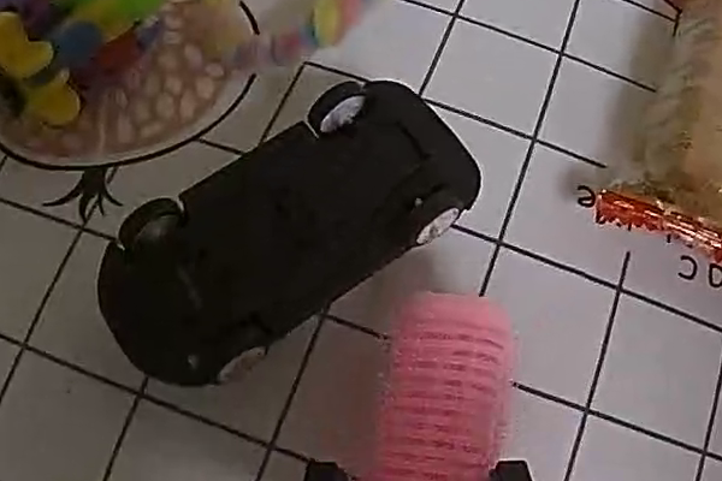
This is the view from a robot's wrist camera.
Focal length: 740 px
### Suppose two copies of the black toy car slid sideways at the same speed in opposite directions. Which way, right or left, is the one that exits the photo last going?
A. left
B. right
B. right

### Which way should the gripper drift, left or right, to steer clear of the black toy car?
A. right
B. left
A. right

